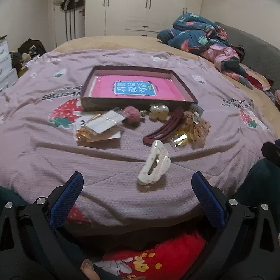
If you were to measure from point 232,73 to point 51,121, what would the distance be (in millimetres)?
1145

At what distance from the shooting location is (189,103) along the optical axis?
0.32 metres

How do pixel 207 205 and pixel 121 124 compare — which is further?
pixel 121 124

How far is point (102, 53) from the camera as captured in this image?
0.60 m

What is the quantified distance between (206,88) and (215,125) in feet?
0.75

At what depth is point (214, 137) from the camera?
0.952ft

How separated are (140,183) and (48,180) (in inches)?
6.13

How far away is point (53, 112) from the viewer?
0.912 feet

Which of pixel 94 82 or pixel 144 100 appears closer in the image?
pixel 144 100

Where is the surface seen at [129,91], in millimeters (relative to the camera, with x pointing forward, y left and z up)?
(375, 29, 145)

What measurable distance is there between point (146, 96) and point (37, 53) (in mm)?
2185

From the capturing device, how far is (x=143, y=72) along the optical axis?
1.497 ft

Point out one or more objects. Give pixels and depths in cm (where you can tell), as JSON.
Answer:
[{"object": "lilac strawberry blanket", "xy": [29, 151], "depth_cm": 20.2}, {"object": "dark red comb clip", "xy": [165, 127], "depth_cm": 27.4}, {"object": "pink book", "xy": [136, 88], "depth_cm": 38.8}, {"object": "bed", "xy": [158, 46], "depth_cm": 98.2}, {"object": "clear wrapper", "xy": [180, 138]}, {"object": "pearl clip", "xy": [158, 111], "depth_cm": 29.0}]

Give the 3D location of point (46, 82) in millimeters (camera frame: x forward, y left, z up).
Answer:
(361, 340, 210)

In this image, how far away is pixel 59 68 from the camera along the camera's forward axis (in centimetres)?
44.4

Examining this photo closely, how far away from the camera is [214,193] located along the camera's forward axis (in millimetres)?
78

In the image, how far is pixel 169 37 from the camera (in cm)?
110.3

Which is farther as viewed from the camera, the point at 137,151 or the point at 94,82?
the point at 94,82
